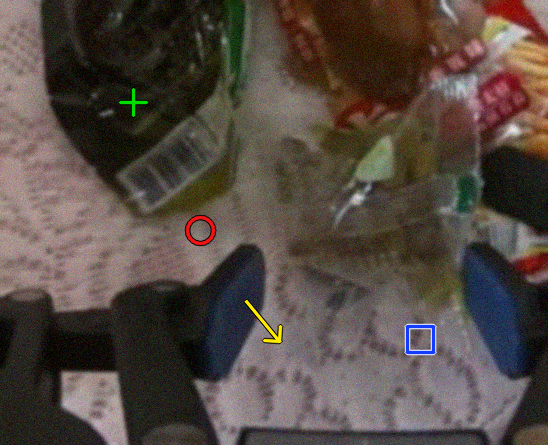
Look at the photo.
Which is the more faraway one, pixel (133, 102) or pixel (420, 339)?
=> I'd go with pixel (420, 339).
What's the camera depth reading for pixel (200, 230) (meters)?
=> I'd say 0.195m.
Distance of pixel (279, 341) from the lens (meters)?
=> Around 0.198m.
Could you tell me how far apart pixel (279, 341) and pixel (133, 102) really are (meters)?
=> Somewhere around 0.085m.
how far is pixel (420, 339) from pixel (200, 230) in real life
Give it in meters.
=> Around 0.083m.
